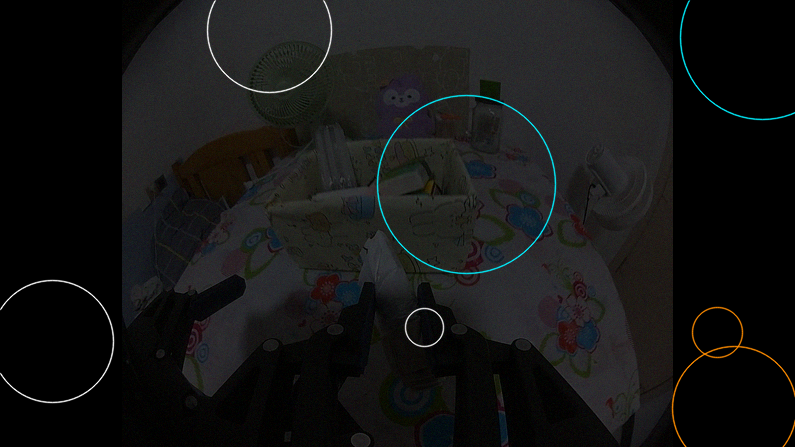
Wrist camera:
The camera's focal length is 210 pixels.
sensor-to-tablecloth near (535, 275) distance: 20.6cm.
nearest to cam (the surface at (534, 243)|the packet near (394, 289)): The packet near (394, 289).
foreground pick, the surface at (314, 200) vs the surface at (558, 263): The surface at (314, 200).
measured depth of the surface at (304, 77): 31.5cm.
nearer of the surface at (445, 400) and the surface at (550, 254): The surface at (445, 400).
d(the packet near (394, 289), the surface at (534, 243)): 22.7cm.
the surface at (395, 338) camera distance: 10.5cm.
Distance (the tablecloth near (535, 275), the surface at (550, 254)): 5.1cm.
